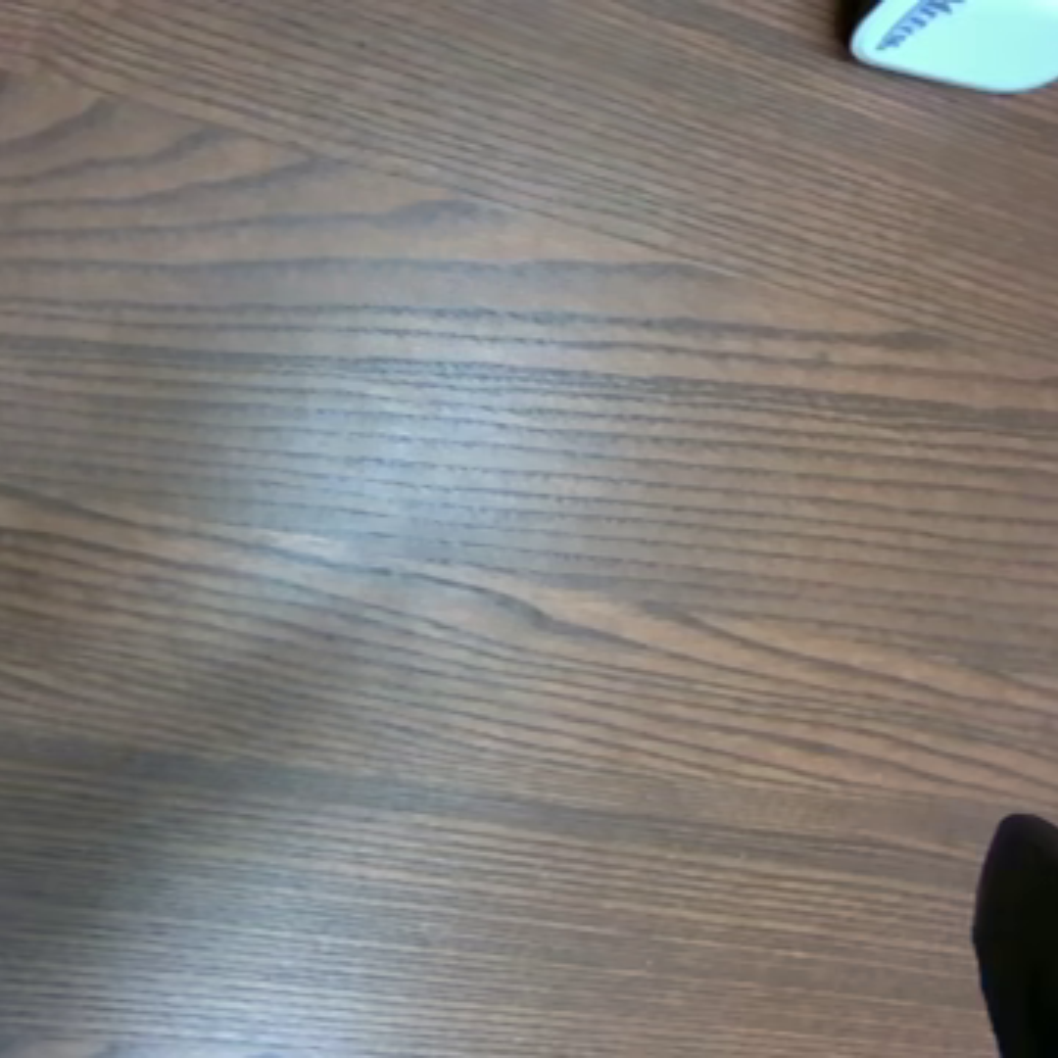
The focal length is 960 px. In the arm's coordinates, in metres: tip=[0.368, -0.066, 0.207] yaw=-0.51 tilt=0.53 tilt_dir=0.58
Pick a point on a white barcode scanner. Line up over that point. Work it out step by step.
White barcode scanner: at (997, 45)
Spot straight below the gripper: (281, 640)
Offset right in the picture ≈ 0.238 m
Offset up in the picture ≈ 0.207 m
Picture right, in the arm's axes = (cos(yaw), sin(yaw)) = (cos(-0.51), sin(-0.51)) = (0.873, -0.488)
Picture up, in the arm's axes = (-sin(yaw), cos(yaw)) = (0.488, 0.873)
Move = offset right × picture right + offset up × picture up = 0.238 × (0.873, -0.488) + 0.207 × (0.488, 0.873) = (0.309, 0.065) m
New position = tip + move = (0.368, -0.066) + (0.309, 0.065) = (0.677, -0.001) m
Length of the move = √(0.309² + 0.065²) = 0.316 m
Lined up before the move (within 0.02 m)? 0.316 ≥ 0.02, so no
